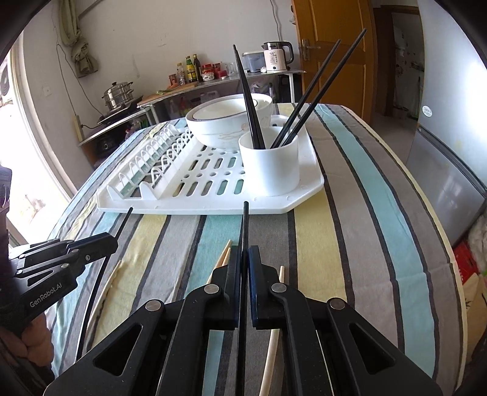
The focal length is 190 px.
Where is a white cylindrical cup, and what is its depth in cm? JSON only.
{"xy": [271, 169], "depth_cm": 19.1}
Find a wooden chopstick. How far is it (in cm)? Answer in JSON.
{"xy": [274, 333], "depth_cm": 12.3}
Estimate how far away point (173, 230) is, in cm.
21.9
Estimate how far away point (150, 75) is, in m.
1.227
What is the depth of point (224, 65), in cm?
128.3
